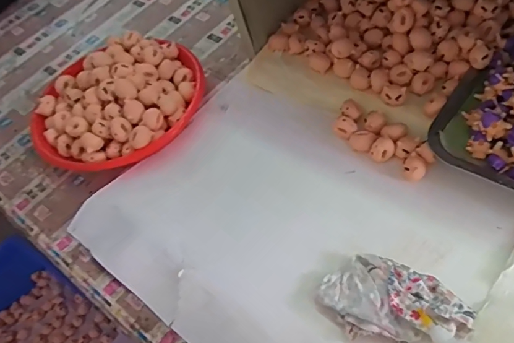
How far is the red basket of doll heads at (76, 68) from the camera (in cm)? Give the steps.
Opposite edges: (30, 123), (204, 96)
Real size ≈ 24.5 cm
Size in pixels = √((204 − 30)² + (123 − 96)²) = 176 px
Focal length ≈ 430 px
Depth = focal length × real size ÷ size in pixels = 430 × 24.5 ÷ 176 = 59.9 cm
